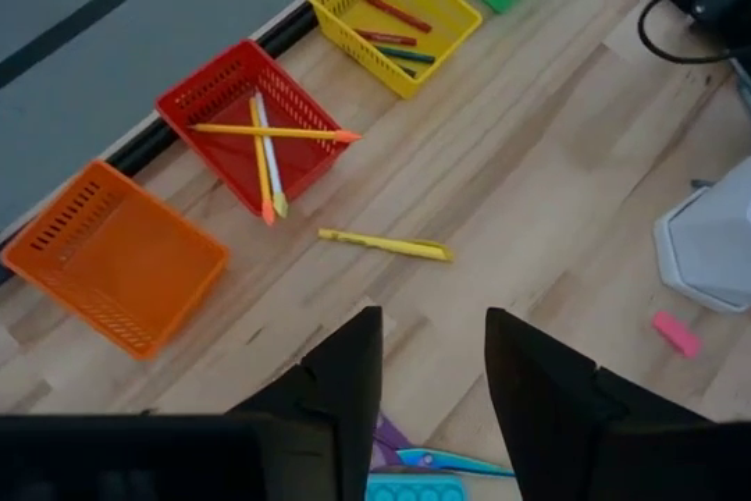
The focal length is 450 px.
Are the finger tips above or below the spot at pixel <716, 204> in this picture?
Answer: Below
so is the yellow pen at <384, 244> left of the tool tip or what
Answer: Yes
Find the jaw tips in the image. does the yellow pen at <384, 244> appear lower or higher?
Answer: Higher
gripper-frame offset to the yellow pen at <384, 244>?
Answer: 2.5 cm to the left, 8.9 cm down and 33.0 cm forward
